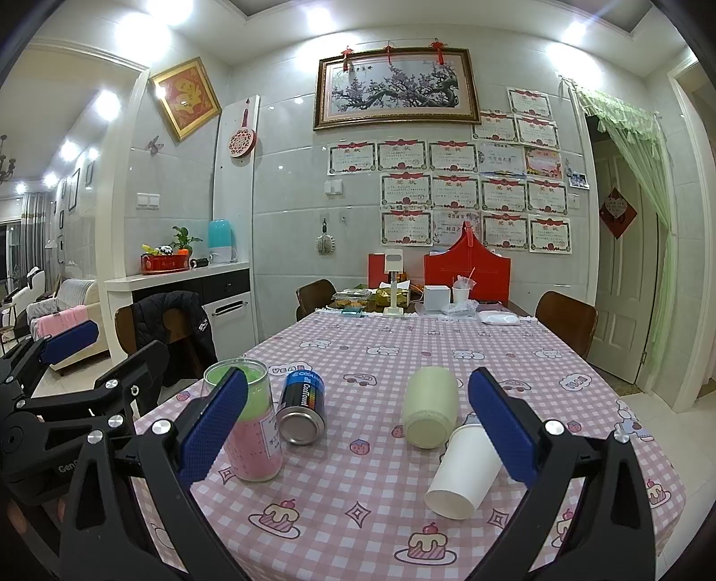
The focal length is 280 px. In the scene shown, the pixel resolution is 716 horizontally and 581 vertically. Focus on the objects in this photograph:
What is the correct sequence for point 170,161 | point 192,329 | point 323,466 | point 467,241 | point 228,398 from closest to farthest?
point 228,398, point 323,466, point 192,329, point 467,241, point 170,161

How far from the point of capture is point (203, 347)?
3.458ft

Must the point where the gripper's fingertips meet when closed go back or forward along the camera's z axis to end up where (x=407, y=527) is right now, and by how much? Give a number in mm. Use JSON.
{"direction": "forward", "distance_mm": 62}

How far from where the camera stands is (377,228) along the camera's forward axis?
4.836 ft

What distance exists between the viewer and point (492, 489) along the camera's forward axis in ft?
0.719

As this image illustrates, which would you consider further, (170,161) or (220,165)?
(220,165)

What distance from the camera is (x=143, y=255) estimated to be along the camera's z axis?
1068 mm

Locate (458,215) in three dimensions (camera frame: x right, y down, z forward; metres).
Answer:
(0.541, -0.403, 1.349)

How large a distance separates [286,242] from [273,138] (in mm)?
708

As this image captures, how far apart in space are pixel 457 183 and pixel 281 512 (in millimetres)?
1503

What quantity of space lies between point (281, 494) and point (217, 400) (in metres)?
0.235

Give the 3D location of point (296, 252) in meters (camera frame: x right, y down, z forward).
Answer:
(-0.353, -0.235, 1.618)

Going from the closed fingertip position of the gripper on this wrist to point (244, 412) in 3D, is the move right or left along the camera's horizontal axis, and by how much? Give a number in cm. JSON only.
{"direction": "left", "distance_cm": 10.7}

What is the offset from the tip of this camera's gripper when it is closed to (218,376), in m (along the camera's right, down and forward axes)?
(-0.145, 0.052, 0.125)

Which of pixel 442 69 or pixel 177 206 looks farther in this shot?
pixel 177 206

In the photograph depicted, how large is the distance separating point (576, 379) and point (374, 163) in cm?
138.9

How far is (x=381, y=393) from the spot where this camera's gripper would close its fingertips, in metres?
0.366

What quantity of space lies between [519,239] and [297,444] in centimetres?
143.5

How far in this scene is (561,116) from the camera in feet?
3.439

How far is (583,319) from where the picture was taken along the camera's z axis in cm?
70.2

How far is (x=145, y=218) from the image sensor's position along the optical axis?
1.162 metres

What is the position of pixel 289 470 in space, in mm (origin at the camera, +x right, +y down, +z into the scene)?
(-79, 213, 272)

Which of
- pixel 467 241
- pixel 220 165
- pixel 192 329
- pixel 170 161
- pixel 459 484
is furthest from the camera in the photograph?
pixel 220 165

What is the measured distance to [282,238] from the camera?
1.628 metres

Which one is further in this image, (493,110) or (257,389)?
(493,110)

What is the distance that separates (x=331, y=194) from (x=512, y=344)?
4.061ft

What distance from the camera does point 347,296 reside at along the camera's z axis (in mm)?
1146
